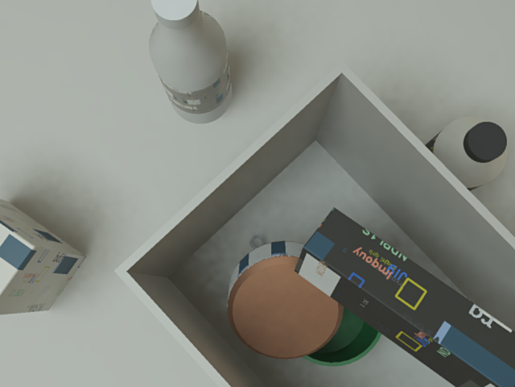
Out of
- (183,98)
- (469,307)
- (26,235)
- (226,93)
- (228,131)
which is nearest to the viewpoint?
(469,307)

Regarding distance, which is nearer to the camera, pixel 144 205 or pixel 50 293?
pixel 50 293

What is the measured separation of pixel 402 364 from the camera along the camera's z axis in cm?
67.0

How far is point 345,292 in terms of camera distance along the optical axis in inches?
19.29

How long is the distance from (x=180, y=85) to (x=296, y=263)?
16.8 centimetres

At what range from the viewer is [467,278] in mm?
621

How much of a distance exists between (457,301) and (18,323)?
1.338 feet

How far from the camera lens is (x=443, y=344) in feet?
1.501

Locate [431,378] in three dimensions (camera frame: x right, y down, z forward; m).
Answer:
(0.158, 0.168, 0.668)

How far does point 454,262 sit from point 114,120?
33.8cm

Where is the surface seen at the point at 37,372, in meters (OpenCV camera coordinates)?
(-0.201, 0.163, 0.671)

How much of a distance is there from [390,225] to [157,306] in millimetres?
295

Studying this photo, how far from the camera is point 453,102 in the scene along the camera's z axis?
705mm

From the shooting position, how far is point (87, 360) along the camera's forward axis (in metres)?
0.673

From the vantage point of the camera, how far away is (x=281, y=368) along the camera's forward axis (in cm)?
66.9

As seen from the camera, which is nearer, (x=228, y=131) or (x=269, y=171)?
(x=269, y=171)

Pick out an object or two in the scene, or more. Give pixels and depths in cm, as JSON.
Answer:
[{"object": "can", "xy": [279, 304], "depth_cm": 53.3}]

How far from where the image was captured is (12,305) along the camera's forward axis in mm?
564
